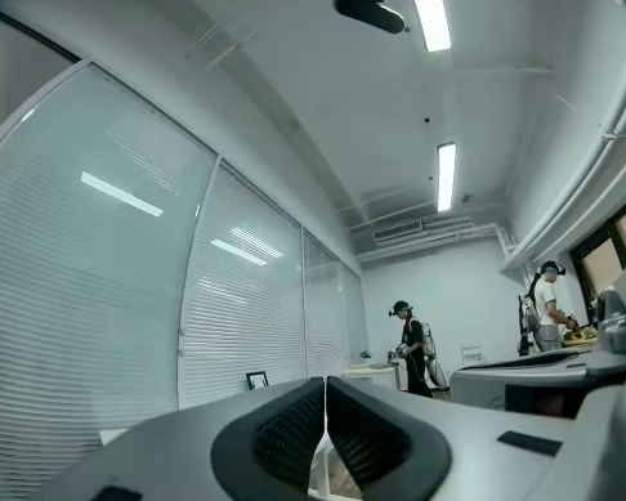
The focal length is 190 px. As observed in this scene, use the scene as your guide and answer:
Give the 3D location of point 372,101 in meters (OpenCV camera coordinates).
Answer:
(0.652, -1.721, 1.917)

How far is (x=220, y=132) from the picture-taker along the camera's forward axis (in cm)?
147.0

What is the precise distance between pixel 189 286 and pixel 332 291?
1.85 metres

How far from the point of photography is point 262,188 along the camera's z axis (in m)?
1.74

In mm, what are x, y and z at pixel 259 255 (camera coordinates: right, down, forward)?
(-417, 36, 1495)

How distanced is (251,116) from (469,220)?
3.77 metres

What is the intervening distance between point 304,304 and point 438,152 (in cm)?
214.9

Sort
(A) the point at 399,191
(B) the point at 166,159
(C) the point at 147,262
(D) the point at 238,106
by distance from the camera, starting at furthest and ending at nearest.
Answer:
(A) the point at 399,191
(D) the point at 238,106
(B) the point at 166,159
(C) the point at 147,262

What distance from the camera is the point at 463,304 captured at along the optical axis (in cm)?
287.8

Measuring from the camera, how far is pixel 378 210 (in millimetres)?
3653

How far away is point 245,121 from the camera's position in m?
1.82

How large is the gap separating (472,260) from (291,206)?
3.49m

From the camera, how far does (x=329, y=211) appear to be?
10.602 feet

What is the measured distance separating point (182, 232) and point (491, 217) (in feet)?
15.26

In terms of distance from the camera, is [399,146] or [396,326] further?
[396,326]

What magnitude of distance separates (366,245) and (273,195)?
8.735 ft

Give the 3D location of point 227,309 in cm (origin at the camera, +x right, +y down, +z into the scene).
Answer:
(-52.1, 34.7, 108.3)

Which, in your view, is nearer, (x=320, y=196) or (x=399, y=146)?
(x=399, y=146)

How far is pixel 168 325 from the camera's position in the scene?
0.75 m

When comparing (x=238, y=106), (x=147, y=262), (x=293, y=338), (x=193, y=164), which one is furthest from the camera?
(x=238, y=106)

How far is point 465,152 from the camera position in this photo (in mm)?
2309

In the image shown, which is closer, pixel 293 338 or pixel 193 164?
pixel 193 164

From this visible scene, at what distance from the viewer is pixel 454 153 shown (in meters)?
1.75
